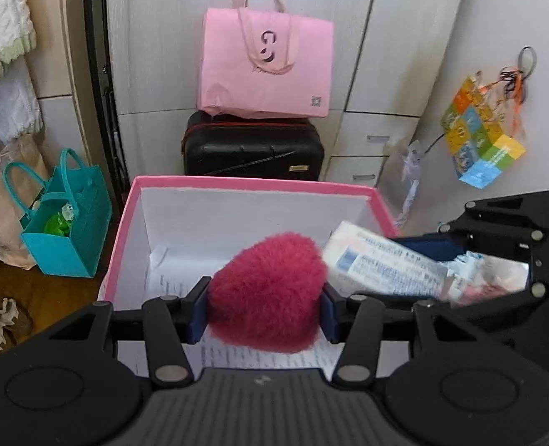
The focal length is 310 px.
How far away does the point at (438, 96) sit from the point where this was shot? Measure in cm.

I'd say 93.5cm.

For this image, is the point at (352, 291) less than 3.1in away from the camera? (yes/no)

no

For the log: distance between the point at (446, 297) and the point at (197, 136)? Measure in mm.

Straight line: 664mm.

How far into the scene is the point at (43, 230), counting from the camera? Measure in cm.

The camera is 68.7cm from the point at (43, 230).

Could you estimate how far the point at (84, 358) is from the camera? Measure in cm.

The point at (84, 358) sits about 5.7cm away.

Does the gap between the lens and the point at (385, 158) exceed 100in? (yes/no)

no

